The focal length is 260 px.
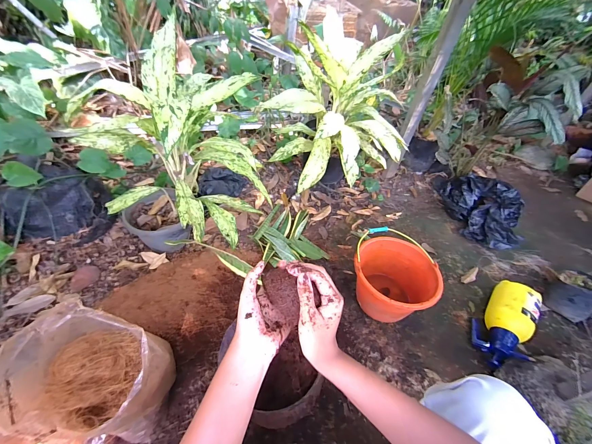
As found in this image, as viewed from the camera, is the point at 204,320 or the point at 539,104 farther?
the point at 539,104

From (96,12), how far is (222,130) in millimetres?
827

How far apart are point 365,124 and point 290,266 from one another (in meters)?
0.819

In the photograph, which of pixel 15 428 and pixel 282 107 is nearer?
pixel 15 428

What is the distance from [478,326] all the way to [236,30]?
5.883 feet

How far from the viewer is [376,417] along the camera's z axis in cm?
32.4

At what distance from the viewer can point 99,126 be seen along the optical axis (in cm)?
62.8

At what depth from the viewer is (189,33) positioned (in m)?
1.534

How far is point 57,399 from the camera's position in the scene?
537mm

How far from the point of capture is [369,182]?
1315 mm

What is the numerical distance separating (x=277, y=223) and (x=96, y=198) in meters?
0.728

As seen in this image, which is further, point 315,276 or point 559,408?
point 559,408

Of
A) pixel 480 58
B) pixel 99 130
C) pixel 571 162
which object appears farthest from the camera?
pixel 571 162

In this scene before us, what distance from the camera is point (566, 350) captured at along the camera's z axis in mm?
849

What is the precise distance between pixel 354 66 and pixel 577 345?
123.2cm

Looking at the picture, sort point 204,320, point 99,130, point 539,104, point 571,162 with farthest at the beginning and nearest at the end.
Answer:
point 571,162 → point 539,104 → point 204,320 → point 99,130

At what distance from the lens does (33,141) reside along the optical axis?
37.19 inches

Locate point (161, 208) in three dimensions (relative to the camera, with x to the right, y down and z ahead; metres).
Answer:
(-0.533, -0.052, 1.045)

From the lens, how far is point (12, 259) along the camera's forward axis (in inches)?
34.05

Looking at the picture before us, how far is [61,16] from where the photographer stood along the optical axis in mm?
1319

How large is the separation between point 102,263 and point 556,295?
1.647 metres

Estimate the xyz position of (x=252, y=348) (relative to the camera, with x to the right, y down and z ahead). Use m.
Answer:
(-0.055, 0.158, 0.330)

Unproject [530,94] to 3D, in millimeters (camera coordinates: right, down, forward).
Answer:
(972, -530, 1100)
